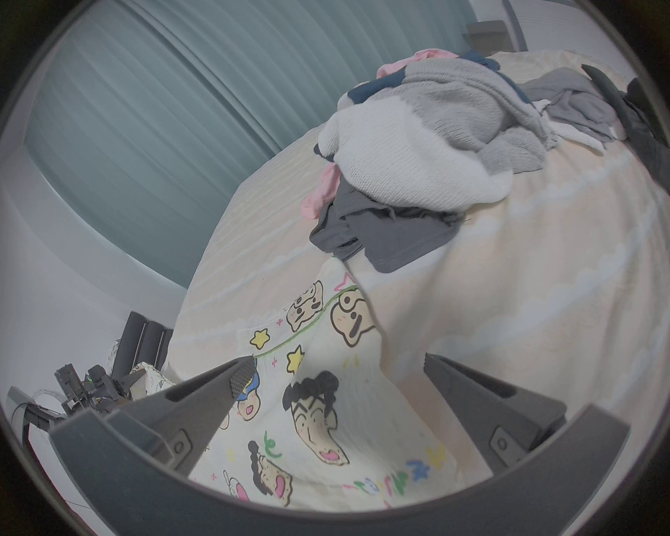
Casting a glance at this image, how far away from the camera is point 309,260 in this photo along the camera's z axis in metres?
0.202

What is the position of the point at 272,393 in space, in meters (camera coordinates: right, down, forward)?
(-0.049, 0.098, 0.120)

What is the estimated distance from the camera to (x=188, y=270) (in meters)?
1.462

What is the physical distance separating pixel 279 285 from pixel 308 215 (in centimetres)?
10.9

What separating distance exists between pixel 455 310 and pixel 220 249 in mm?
517

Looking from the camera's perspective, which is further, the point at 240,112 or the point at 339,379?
the point at 240,112

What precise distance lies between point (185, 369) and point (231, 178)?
1149 millimetres

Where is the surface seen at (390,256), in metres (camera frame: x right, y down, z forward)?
(0.044, -0.009, 0.140)

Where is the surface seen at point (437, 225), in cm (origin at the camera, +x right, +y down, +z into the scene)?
(8.2, -3.4, 13.2)

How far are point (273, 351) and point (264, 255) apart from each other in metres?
0.163

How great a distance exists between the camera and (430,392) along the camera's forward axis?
0.267ft

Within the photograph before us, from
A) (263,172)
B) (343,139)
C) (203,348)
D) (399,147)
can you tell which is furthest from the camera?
(263,172)

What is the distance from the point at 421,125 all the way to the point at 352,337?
0.155 meters

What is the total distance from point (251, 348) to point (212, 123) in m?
1.226

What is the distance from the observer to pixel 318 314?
0.454ft

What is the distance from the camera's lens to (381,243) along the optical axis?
0.462ft

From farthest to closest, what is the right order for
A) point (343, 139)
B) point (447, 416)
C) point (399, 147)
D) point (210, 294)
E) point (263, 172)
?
point (263, 172) > point (210, 294) > point (343, 139) > point (399, 147) > point (447, 416)

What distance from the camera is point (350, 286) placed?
0.133 m

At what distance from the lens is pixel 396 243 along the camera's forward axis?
13.9 centimetres

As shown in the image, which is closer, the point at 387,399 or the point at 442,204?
the point at 387,399

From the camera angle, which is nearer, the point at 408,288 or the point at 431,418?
the point at 431,418

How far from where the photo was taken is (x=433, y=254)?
127 millimetres

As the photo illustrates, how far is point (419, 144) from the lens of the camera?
10.6cm
